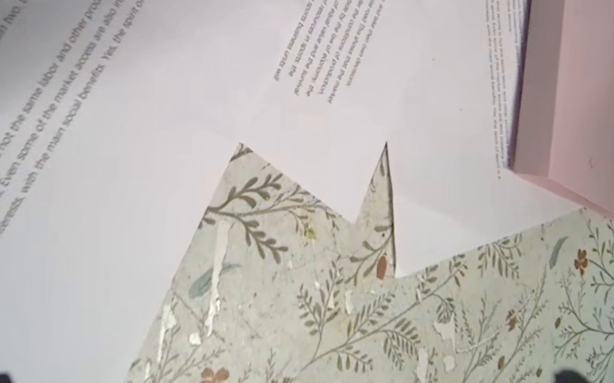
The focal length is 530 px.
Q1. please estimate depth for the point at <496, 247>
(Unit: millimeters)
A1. Close to 345 mm.

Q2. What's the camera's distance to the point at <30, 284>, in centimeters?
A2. The depth is 17.5 cm.

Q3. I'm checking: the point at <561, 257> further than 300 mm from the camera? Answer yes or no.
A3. yes

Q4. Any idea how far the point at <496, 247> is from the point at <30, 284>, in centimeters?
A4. Around 26.7 cm, point to point.

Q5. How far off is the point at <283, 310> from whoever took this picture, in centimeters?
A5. 24.3 cm, roughly.

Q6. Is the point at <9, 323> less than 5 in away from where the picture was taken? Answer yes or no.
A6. no

